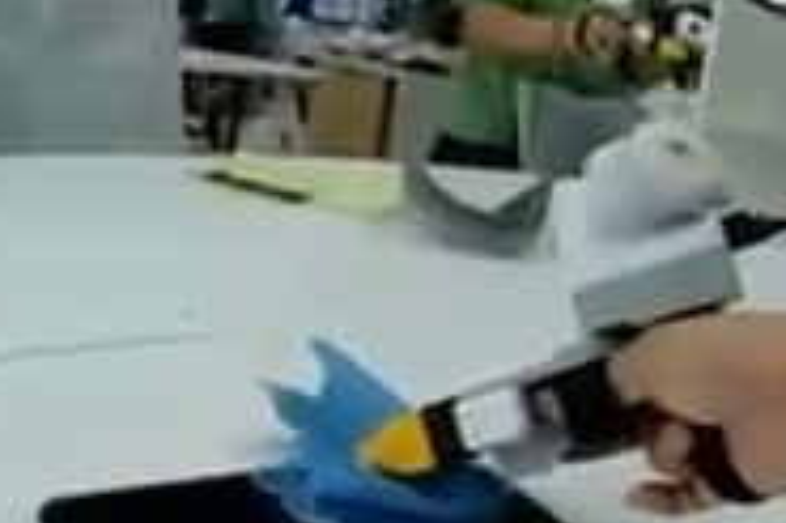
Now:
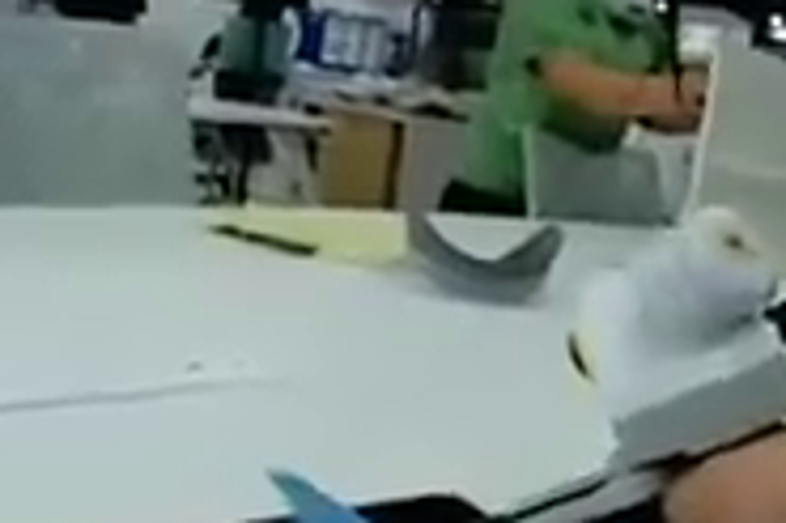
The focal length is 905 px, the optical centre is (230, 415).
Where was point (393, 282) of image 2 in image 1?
[387, 232]
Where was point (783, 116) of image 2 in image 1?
[779, 77]
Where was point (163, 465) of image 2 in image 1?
[153, 418]
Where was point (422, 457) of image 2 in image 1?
hidden
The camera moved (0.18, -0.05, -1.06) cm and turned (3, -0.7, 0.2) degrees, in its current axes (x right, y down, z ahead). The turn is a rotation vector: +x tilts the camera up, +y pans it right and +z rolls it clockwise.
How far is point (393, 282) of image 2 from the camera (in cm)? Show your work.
Same point in image 1: (387, 232)
Lens distortion: small
With the camera's turn undone = (387, 232) rotated by (-3, 0.7, -0.2) degrees = (396, 280)
Shift in x = 396 - 393 = 3 px, too small to triangulate
Depth by eye ≈ 94.8 cm
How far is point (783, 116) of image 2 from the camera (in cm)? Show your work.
Same point in image 1: (779, 77)
Lens distortion: too large to triangulate
Depth by eye ≈ 115.6 cm
